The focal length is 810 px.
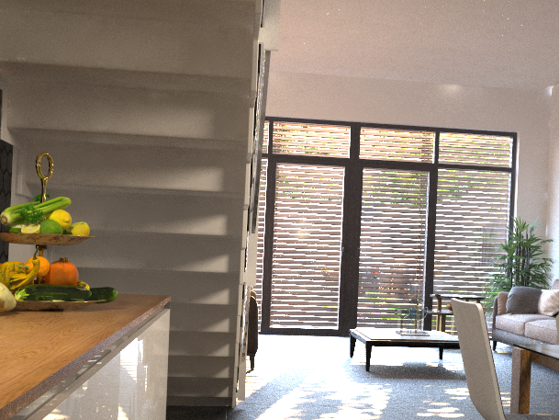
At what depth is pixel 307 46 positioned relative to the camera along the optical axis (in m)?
9.28

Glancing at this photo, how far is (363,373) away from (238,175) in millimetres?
4484

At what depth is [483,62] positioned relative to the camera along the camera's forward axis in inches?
373

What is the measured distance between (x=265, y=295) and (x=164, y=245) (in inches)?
278

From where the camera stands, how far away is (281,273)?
11.0 m

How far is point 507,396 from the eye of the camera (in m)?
6.33

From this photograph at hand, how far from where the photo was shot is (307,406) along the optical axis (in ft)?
18.6

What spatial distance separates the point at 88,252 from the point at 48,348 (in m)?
2.57

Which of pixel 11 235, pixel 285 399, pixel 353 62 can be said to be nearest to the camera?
pixel 11 235

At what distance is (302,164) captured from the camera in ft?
36.3

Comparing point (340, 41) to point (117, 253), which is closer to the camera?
point (117, 253)

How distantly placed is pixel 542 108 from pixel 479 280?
254 cm

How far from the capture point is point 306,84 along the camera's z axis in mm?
10961

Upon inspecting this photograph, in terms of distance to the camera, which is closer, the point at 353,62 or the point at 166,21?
the point at 166,21

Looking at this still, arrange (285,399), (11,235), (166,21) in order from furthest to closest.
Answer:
(285,399) → (166,21) → (11,235)

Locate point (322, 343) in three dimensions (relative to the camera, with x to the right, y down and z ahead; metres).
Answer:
(0.53, 1.64, 9.95)

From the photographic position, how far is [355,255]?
11.0 meters

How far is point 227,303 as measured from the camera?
4.19 meters

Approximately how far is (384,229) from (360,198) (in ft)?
1.77

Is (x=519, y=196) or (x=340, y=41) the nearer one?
(x=340, y=41)

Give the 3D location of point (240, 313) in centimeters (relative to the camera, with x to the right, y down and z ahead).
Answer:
(-20, 53, 414)

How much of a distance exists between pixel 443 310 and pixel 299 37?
3.94 meters

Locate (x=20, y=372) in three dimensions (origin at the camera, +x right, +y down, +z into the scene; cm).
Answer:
(-34, 21, 109)
